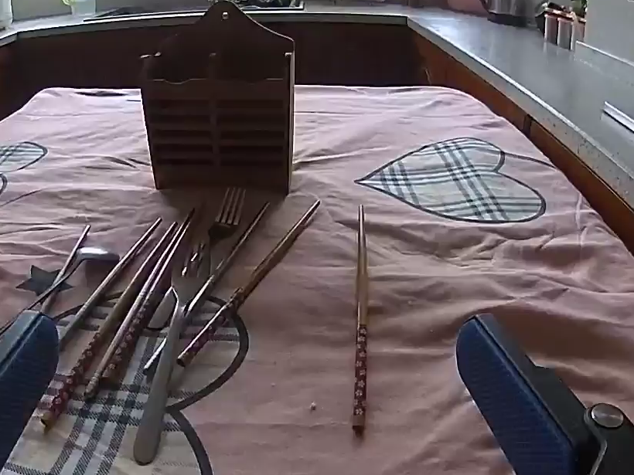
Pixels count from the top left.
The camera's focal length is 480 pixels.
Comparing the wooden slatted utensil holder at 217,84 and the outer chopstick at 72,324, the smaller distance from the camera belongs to the outer chopstick.
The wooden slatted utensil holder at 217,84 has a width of 15 centimetres.
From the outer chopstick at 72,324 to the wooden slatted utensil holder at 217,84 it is 25 centimetres.
